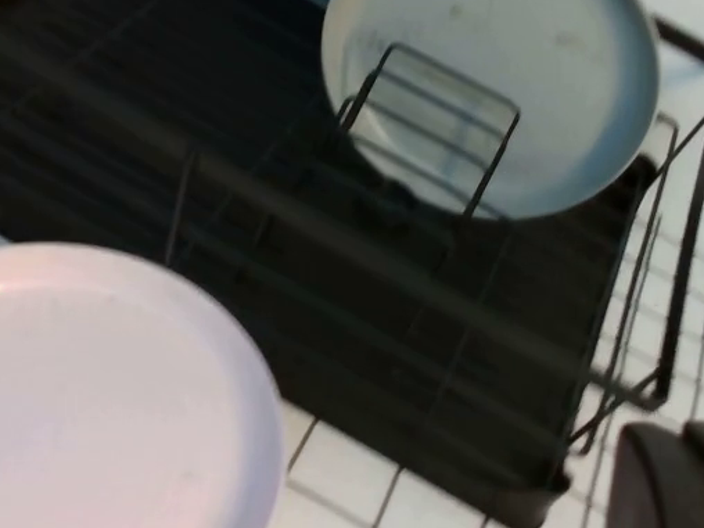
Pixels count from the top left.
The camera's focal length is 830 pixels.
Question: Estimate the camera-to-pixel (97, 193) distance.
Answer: 43.5 cm.

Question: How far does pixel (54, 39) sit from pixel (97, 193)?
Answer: 12.4 cm.

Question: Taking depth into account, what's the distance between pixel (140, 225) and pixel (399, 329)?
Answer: 14.7 cm.

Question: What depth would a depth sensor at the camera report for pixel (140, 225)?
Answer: 43.3 cm.

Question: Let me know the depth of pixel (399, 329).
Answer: 45.1 cm.

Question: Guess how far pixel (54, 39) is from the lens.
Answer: 49.7 cm.

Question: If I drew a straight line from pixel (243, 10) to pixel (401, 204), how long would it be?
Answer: 18.3 cm.

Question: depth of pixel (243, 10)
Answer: 56.4 cm.

